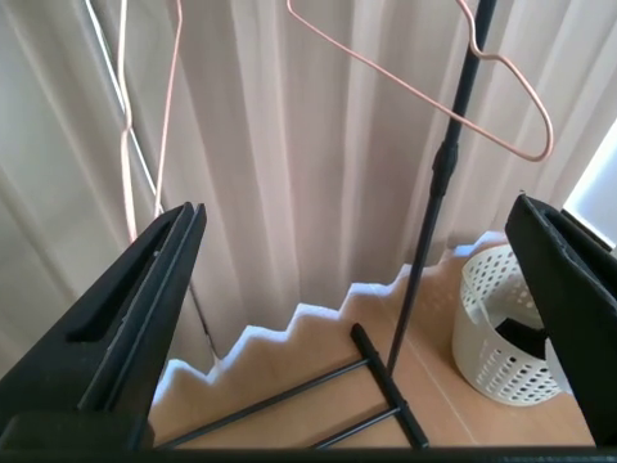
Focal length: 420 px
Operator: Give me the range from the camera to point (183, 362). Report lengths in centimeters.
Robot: 131.1cm
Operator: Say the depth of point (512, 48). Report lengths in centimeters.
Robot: 93.8cm
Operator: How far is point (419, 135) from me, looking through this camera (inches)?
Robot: 40.5in
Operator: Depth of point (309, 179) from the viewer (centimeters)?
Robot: 101.8cm
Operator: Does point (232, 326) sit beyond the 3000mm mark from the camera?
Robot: no
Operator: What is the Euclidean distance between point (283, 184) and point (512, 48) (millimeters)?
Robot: 609mm
